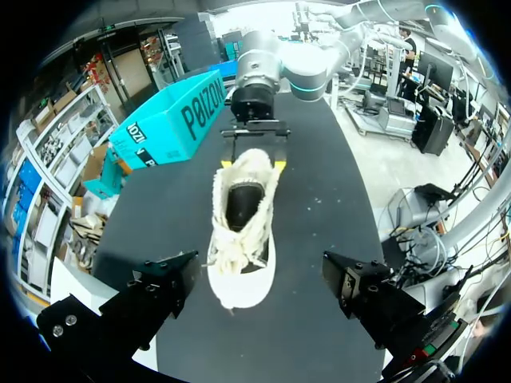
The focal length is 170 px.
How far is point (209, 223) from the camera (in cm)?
29.8
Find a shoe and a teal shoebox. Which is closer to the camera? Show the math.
Shoe: at (242, 245), depth: about 18.7 cm
Teal shoebox: at (164, 132), depth: about 34.3 cm
Depths: 18.7 < 34.3
Answer: shoe
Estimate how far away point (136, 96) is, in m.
2.358
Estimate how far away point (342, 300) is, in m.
0.077
